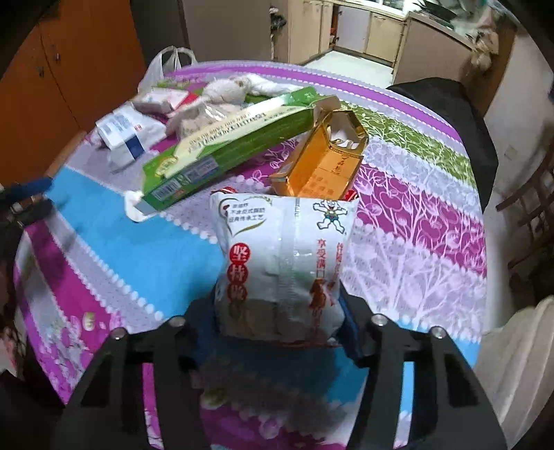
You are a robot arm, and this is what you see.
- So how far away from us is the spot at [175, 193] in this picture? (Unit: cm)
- approximately 14.7 centimetres
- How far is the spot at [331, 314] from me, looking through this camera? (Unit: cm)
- approximately 8.1 centimetres
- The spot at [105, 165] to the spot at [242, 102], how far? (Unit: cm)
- approximately 18.9 centimetres
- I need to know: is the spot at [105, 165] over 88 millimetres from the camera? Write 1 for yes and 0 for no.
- 1
